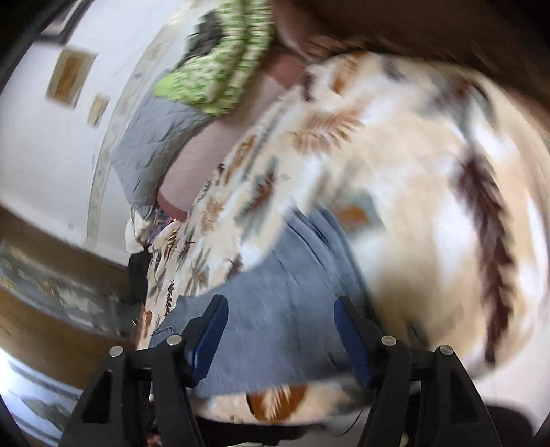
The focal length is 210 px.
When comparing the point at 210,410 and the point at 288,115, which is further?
the point at 288,115

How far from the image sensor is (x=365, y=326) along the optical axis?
0.083 metres

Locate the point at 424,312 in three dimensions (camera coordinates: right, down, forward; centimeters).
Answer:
(11.3, 5.4, 12.8)

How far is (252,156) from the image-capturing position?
508 millimetres

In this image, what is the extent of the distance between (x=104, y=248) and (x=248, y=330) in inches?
65.66

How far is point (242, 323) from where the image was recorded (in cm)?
27.3

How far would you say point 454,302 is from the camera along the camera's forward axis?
111mm

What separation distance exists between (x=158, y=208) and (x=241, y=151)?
53.1 centimetres

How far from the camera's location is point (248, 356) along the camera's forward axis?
24.5 cm

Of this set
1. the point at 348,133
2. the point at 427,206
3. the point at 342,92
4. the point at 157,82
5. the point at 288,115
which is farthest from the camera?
the point at 157,82

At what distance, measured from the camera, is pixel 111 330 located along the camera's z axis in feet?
3.340

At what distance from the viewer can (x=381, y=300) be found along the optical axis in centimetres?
16.0

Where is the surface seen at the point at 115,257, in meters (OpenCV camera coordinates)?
(-1.287, 0.120, 1.304)

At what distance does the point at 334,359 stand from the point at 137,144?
0.961 meters

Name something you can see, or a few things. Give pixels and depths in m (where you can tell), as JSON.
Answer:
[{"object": "wooden door", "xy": [41, 309]}, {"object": "jeans", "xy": [282, 303], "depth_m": 0.236}]

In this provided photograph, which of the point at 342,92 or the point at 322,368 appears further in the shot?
the point at 342,92

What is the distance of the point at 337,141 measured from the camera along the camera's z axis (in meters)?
0.282

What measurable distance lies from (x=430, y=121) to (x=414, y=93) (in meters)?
0.071
